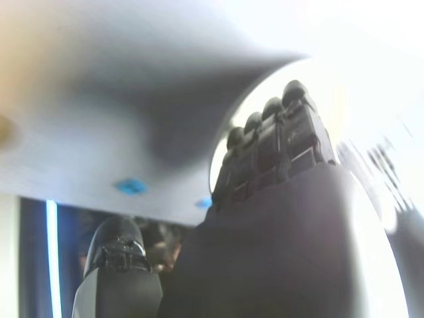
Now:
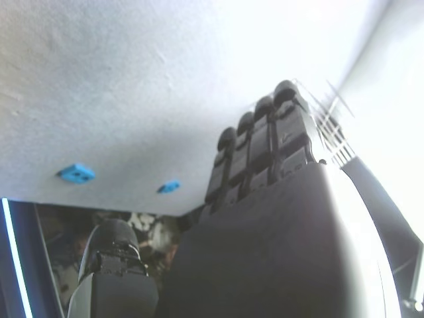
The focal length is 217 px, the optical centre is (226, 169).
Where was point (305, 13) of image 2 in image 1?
[398, 55]
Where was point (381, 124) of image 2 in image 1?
out of view
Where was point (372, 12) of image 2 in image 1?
out of view
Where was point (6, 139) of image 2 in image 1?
[81, 154]
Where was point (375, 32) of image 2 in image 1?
out of view
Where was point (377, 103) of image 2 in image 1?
out of view
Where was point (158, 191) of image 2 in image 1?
[195, 206]
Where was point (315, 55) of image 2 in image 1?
[392, 94]
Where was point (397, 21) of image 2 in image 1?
out of view
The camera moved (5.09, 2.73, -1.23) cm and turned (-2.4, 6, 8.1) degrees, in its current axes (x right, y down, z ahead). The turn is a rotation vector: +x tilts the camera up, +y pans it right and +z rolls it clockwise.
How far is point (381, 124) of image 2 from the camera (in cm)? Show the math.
Same point in image 1: out of view, so can't triangulate
Depth ~ 49.7 cm
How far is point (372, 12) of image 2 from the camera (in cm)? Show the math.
Same point in image 1: out of view, so can't triangulate
Depth ~ 33.4 cm
